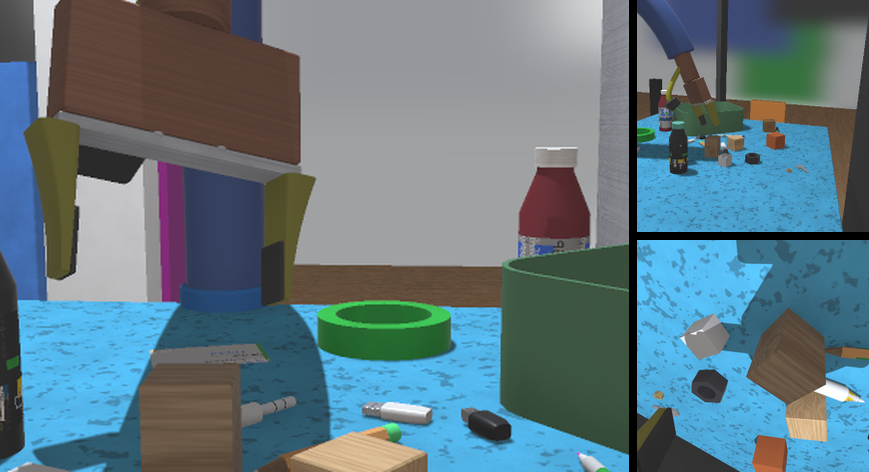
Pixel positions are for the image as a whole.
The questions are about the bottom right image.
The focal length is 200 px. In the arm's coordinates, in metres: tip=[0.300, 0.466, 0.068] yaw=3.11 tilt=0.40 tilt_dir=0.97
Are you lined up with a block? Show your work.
Block: at (789, 359)
Going straight down, the gripper lands at: (781, 372)
Error right in the picture ≈ 0.004 m
Error up in the picture ≈ 0.012 m
Picture right, in the arm's axes = (cos(yaw), sin(yaw)) = (cos(3.11), sin(3.11)) = (-1.000, 0.032)
Picture up, in the arm's axes = (-sin(yaw), cos(yaw)) = (-0.032, -1.000)
Move = error right × picture right + error up × picture up = 0.004 × (-1.000, 0.032) + 0.012 × (-0.032, -1.000) = (-0.004, -0.012) m
New position = tip + move = (0.300, 0.466) + (-0.004, -0.012) = (0.296, 0.454) m
Length of the move = √((-0.004)² + (-0.012)²) = 0.013 m
Lined up (within 0.02 m)? 0.013 < 0.02, so yes
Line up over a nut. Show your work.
Nut: at (711, 382)
Going straight down, the gripper lands at: (781, 372)
Error right in the picture ≈ -0.079 m
Error up in the picture ≈ -0.079 m
Picture right, in the arm's axes = (cos(yaw), sin(yaw)) = (cos(3.11), sin(3.11)) = (-1.000, 0.032)
Picture up, in the arm's axes = (-sin(yaw), cos(yaw)) = (-0.032, -1.000)
Move = error right × picture right + error up × picture up = -0.079 × (-1.000, 0.032) + (-0.079) × (-0.032, -1.000) = (0.082, 0.076) m
New position = tip + move = (0.300, 0.466) + (0.082, 0.076) = (0.382, 0.542) m
Length of the move = √(0.082² + 0.076²) = 0.112 m
Lined up before moving (within 0.02 m)? 0.112 ≥ 0.02, so no
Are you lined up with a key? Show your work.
Key: at (674, 410)
Going straight down, the gripper lands at: (781, 372)
Error right in the picture ≈ -0.168 m
Error up in the picture ≈ -0.193 m
Picture right, in the arm's axes = (cos(yaw), sin(yaw)) = (cos(3.11), sin(3.11)) = (-1.000, 0.032)
Picture up, in the arm's axes = (-sin(yaw), cos(yaw)) = (-0.032, -1.000)
Move = error right × picture right + error up × picture up = -0.168 × (-1.000, 0.032) + (-0.193) × (-0.032, -1.000) = (0.174, 0.188) m
New position = tip + move = (0.300, 0.466) + (0.174, 0.188) = (0.474, 0.654) m
Length of the move = √(0.174² + 0.188²) = 0.256 m
Lined up (within 0.02 m)? 0.256 ≥ 0.02, so no
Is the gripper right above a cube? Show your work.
Cube: at (705, 337)
Going straight down, the gripper lands at: (781, 372)
Error right in the picture ≈ -0.069 m
Error up in the picture ≈ -0.005 m (as if seen from straight overhead; perspective puts the point's pixel above the landing spot)
Picture right, in the arm's axes = (cos(yaw), sin(yaw)) = (cos(3.11), sin(3.11)) = (-1.000, 0.032)
Picture up, in the arm's axes = (-sin(yaw), cos(yaw)) = (-0.032, -1.000)
Move = error right × picture right + error up × picture up = -0.069 × (-1.000, 0.032) + (-0.005) × (-0.032, -1.000) = (0.069, 0.003) m
New position = tip + move = (0.300, 0.466) + (0.069, 0.003) = (0.369, 0.469) m
Length of the move = √(0.069² + 0.003²) = 0.069 m
Lined up (within 0.02 m)? 0.069 ≥ 0.02, so no
